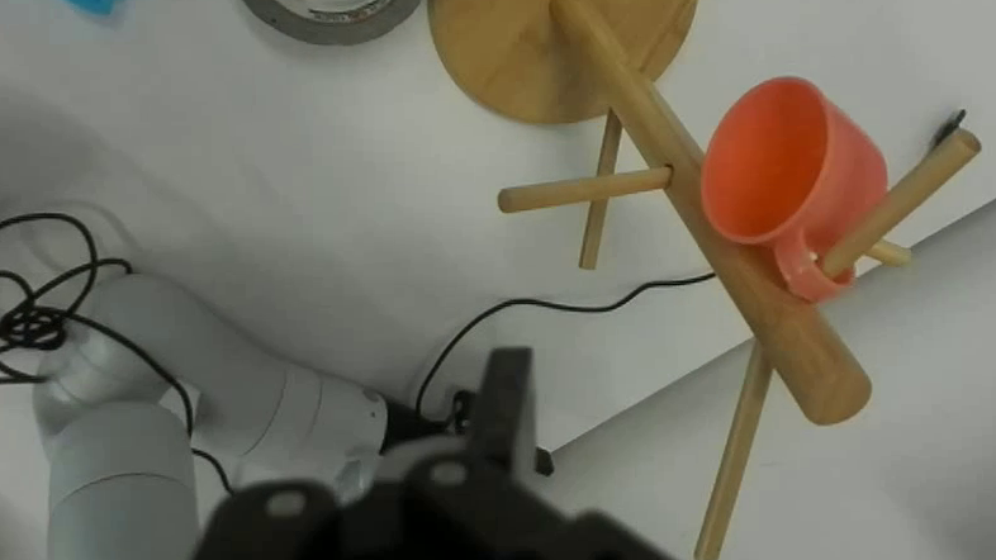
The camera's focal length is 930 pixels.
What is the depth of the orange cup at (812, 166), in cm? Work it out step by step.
True size ≈ 5.0 cm
Endpoints: (751, 244), (850, 120)
Size in pixels = √((850 - 751)² + (244 - 120)²) = 159 px
Depth = focal length · true size / size in pixels = 930 · 5.0 / 159 = 29.2 cm
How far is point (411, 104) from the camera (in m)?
0.57
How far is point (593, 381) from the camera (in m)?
0.75
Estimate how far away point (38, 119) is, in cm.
51.0
